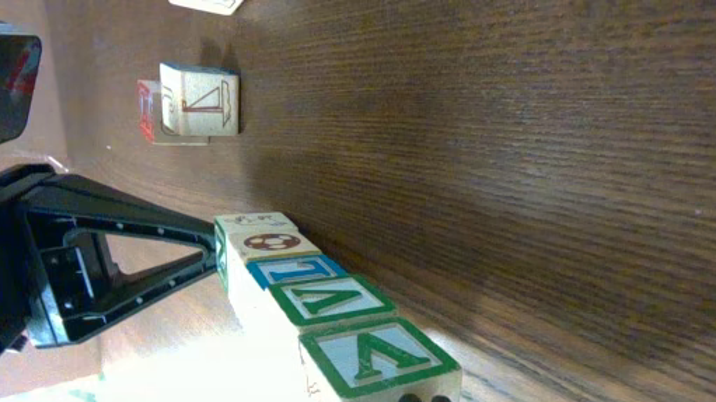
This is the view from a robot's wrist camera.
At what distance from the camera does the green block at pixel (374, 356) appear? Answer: 4.2 inches
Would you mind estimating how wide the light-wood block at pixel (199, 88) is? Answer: 1.4 inches
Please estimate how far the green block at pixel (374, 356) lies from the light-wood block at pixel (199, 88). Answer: 7.1 inches
